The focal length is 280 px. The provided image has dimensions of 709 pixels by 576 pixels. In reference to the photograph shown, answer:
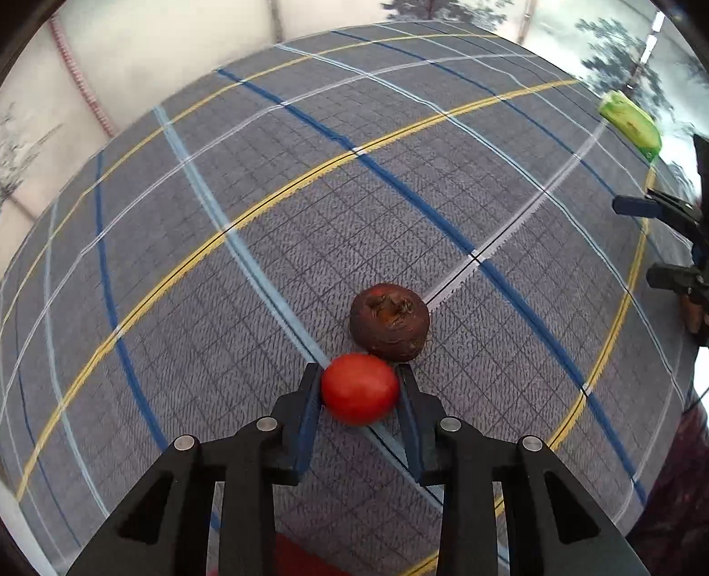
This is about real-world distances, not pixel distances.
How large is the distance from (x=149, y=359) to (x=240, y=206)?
111 mm

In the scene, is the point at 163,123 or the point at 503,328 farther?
the point at 163,123

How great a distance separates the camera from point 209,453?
64 millimetres

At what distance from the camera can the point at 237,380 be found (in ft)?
0.408

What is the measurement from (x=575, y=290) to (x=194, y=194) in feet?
0.902

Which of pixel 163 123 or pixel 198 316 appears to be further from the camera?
pixel 163 123

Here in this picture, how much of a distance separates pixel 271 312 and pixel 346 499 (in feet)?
0.330

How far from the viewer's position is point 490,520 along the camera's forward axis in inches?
1.51

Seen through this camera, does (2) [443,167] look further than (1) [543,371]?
Yes

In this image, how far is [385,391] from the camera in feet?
0.328

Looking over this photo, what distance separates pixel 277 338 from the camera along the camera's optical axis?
5.21 inches

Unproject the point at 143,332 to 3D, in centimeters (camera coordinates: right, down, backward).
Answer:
(-12.9, 2.6, -13.3)

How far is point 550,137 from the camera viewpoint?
0.207m

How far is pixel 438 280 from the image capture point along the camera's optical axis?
0.470 feet

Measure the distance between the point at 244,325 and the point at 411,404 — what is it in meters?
0.092

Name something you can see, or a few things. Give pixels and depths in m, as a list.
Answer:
- dark brown wrinkled fruit (389, 322): 0.114 m
- red tomato (359, 389): 0.098 m
- plaid tablecloth (265, 196): 0.167 m

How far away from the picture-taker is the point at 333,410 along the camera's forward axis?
101 millimetres

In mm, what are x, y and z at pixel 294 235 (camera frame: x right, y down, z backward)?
(-34, -30, -155)
